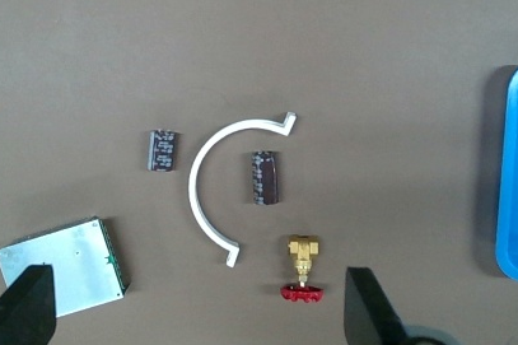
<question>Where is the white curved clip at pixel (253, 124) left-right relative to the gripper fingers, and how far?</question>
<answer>3.7 centimetres right</answer>
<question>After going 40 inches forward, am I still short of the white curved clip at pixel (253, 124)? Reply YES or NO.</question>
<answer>NO</answer>
